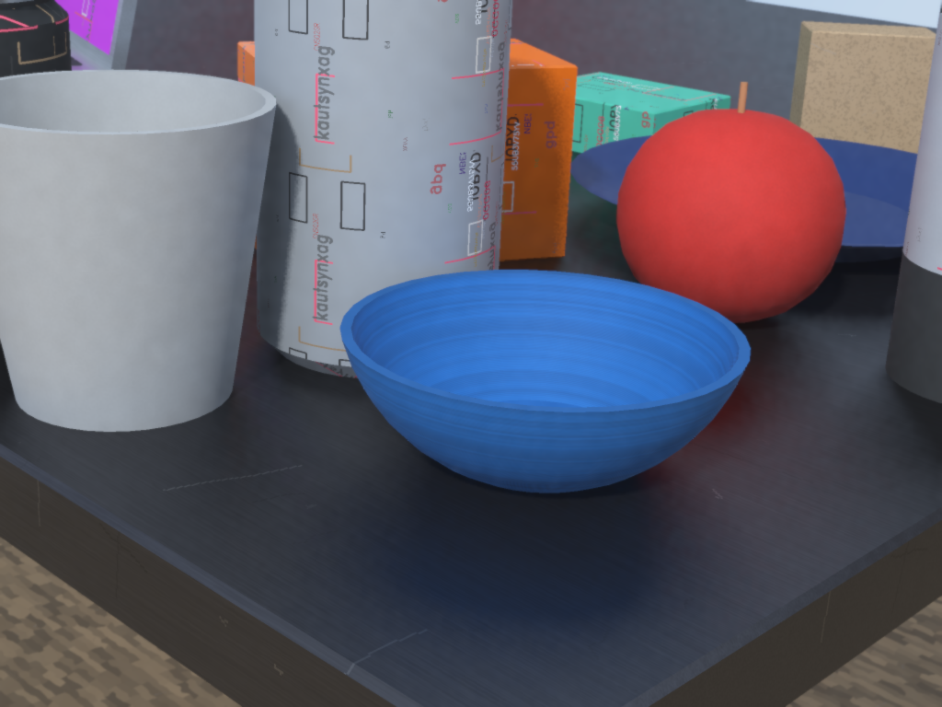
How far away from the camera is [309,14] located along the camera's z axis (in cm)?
41.3

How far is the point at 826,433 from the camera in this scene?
0.429 metres

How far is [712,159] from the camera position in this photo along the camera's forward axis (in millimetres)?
479

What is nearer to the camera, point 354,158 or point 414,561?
point 414,561

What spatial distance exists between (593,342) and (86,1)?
1.891 feet

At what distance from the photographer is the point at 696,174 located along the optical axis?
1.573 ft

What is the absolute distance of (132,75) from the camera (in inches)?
17.55

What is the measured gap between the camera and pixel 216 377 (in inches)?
16.55

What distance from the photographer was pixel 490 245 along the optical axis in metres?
0.456

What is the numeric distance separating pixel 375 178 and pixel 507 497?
0.105m

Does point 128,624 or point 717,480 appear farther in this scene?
point 717,480

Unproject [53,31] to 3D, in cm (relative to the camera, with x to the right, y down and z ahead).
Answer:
(-12.8, -9.9, 45.0)

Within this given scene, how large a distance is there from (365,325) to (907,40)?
0.429 m

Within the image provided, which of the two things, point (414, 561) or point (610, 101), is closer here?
point (414, 561)

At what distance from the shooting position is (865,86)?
0.734 metres

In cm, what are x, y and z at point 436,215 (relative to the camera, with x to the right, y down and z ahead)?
(-1.0, -4.1, 43.3)

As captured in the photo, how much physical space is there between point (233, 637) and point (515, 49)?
1.054 ft

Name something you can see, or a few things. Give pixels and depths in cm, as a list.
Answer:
- box (862, 83): 73.4 cm
- cup (127, 241): 38.1 cm
